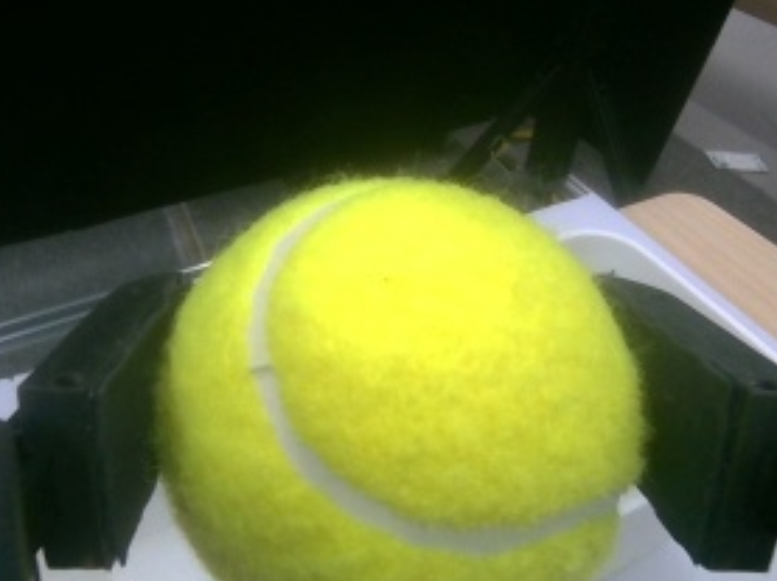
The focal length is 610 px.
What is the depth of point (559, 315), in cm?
7.4
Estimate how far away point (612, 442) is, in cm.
7.4
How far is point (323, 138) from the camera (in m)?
1.27
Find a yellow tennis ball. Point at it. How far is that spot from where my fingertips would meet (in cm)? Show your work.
Where the fingertips would meet: at (378, 304), depth ≈ 11.2 cm
Yellow tennis ball: at (399, 397), depth ≈ 6.5 cm
Forward = object depth - fingertip depth = 6.5 - 11.2 = -4.7 cm
Right of the fingertips ≈ -0.1 cm
Down from the fingertips ≈ 0.7 cm
Straight-line distance = √(forward² + right² + down²) = √((-4.7)² + (-0.1)² + 0.7²) = 4.8 cm
